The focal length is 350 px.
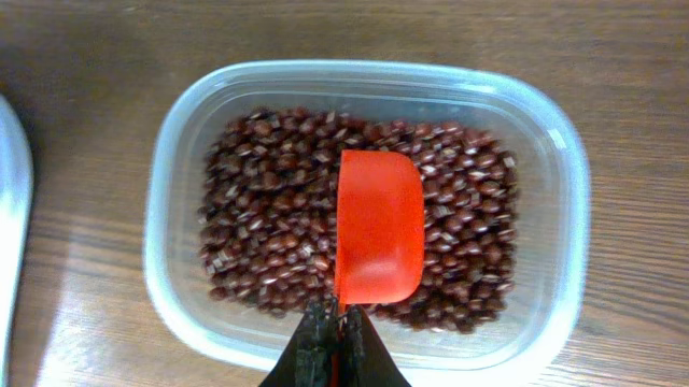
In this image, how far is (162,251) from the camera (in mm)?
137

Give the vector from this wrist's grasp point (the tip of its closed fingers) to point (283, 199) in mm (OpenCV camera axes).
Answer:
(-25, -32, 60)

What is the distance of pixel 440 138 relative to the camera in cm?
15.6

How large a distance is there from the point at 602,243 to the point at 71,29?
1.162 feet

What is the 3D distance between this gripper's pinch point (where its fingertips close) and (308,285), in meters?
0.06

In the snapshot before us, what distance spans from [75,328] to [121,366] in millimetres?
39

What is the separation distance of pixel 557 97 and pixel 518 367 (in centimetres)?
14.8

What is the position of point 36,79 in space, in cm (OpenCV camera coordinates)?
(-20.6, -7.7, 23.4)

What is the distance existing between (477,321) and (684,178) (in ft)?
0.47

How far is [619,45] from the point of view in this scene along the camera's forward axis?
193 millimetres

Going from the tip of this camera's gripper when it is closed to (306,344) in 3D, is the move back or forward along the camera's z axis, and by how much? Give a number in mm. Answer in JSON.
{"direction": "back", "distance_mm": 26}

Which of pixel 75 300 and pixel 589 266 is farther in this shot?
pixel 75 300

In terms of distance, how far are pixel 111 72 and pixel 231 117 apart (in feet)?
0.45

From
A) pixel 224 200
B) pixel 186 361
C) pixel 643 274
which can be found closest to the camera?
pixel 224 200

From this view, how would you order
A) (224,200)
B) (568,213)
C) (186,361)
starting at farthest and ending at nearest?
(186,361)
(224,200)
(568,213)

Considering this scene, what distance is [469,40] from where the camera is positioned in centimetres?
20.2

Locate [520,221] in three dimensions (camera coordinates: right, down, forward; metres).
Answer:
(0.075, 0.012, 0.146)

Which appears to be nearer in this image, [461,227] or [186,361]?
[461,227]

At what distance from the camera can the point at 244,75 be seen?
0.14m

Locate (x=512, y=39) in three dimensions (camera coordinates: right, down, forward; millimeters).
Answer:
(98, -88, 199)

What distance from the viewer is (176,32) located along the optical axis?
22.4cm

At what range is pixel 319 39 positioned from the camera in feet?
0.70

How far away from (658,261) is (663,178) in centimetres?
4.4

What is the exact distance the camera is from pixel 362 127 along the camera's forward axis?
16.0 centimetres

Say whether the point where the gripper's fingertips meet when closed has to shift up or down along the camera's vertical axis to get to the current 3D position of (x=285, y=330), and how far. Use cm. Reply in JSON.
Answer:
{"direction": "down", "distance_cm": 2.3}

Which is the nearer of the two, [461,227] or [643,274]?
[461,227]

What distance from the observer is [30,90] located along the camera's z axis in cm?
23.4
